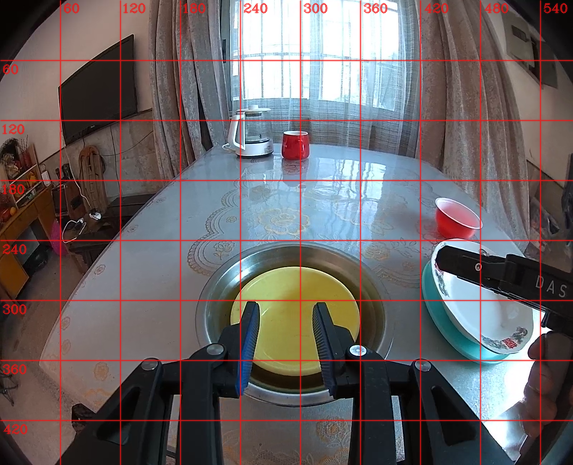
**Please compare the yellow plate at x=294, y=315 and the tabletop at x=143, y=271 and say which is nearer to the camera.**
The yellow plate is closer to the camera.

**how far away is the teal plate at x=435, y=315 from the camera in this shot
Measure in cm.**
Its depth is about 20.9 centimetres.

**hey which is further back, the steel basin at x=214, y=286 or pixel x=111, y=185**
It would be pixel x=111, y=185.

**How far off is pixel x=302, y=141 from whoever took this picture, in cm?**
I'd say 61.4 centimetres.

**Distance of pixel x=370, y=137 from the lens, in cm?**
Estimated at 104.1 centimetres.

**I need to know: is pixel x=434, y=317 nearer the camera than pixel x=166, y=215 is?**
Yes.

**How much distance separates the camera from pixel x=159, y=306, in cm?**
24.0 centimetres from the camera.

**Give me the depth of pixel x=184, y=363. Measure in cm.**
Depth: 7.1 centimetres.

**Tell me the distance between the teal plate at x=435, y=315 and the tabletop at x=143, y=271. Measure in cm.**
Straight line: 40.5 centimetres.

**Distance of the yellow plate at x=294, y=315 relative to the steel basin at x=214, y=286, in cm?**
Best guess: 8.7 centimetres.

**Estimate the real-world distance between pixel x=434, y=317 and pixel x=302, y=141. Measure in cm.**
Close to 59.1 centimetres.

